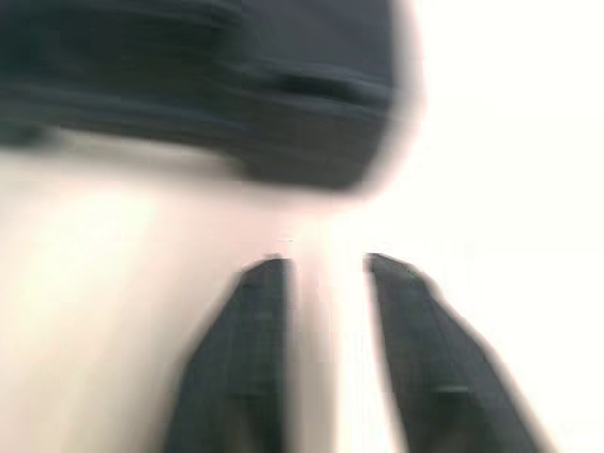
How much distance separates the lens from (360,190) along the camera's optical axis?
156 mm

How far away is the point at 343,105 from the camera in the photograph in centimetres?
12.5

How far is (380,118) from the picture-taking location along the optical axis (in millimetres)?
131

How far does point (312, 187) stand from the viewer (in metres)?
0.15

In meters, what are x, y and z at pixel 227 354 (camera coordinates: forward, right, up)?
(0.062, -0.013, -0.021)

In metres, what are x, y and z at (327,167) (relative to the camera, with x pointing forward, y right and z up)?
(0.147, 0.009, 0.024)

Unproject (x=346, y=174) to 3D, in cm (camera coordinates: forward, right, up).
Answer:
(15.0, 1.7, 2.2)

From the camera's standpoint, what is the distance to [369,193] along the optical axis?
156mm

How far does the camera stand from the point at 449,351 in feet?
0.21

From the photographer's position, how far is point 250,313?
0.228ft

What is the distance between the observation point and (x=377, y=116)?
13.0 centimetres

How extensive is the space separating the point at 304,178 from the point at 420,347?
9.6 cm

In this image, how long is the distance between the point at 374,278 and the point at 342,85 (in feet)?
0.22

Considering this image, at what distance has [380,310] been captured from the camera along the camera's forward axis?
8.0cm
